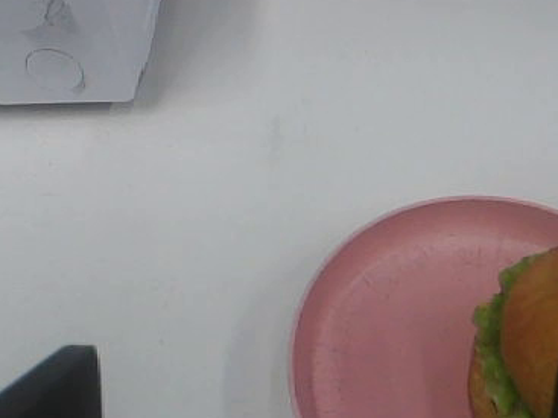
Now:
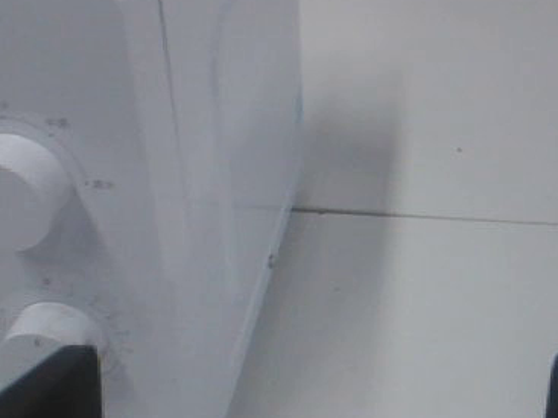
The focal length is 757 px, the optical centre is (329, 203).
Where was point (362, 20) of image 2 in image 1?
out of view
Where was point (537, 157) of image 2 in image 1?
out of view
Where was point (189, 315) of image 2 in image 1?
out of view
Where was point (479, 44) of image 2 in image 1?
out of view
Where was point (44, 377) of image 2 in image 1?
on the gripper
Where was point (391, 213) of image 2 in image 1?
out of view
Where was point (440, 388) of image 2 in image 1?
[300, 35]
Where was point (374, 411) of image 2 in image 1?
[254, 53]
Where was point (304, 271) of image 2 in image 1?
out of view
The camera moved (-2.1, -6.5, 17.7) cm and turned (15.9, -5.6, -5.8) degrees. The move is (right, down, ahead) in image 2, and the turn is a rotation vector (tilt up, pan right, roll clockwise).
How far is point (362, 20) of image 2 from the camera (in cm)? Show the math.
In image 1: out of view, so can't triangulate
Depth by eye ≈ 85.7 cm
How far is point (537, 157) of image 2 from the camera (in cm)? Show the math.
In image 1: out of view, so can't triangulate
Depth by eye ≈ 60.2 cm
